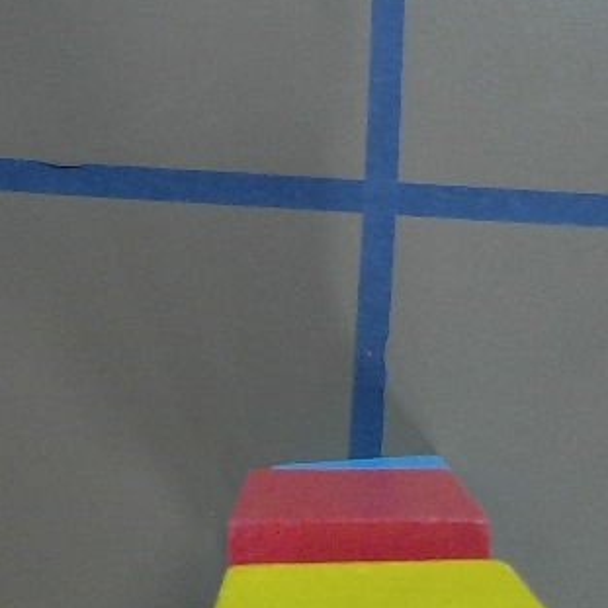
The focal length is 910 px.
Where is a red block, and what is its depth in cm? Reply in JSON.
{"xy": [370, 515], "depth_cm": 19.0}
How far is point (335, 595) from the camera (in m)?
0.155
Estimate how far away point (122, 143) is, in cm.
27.3
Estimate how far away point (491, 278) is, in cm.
27.1
